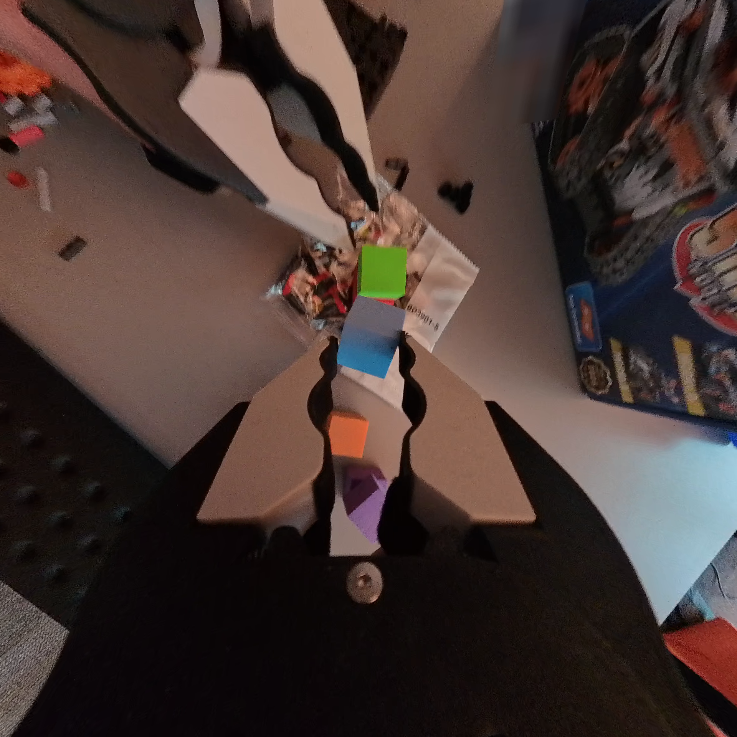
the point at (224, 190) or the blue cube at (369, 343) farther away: the point at (224, 190)
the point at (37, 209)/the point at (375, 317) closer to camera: the point at (375, 317)
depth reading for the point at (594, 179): 206 mm
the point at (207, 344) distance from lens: 207 mm
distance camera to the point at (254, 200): 128 mm
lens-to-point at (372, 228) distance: 217 mm
